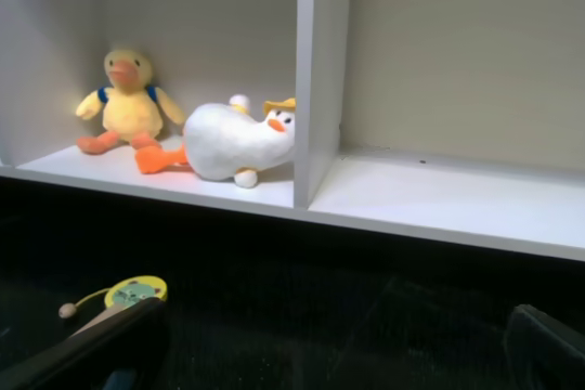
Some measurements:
Sideways move to line up with the rattle at pixel (125, 295), please. A rough figure will do.
Answer:
left: 200 mm
Looking down the gripper's axis, how far ahead of the tips is the rattle at pixel (125, 295)? A rough figure will do.
Answer:
166 mm
